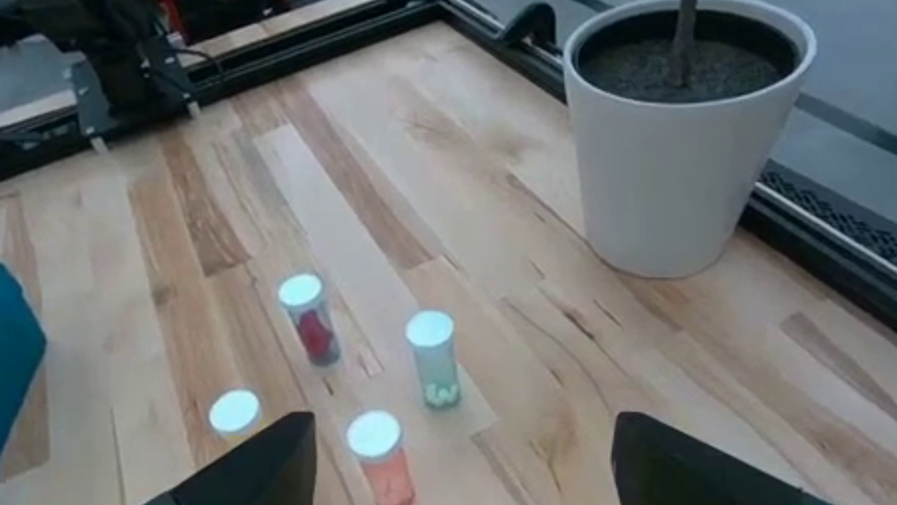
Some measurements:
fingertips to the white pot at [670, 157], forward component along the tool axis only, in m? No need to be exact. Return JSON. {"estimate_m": 0.27}
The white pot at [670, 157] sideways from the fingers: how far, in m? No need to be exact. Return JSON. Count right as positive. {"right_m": 0.14}
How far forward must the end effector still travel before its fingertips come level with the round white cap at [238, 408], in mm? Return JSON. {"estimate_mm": 207}
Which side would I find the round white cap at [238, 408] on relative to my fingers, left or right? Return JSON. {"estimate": "left"}
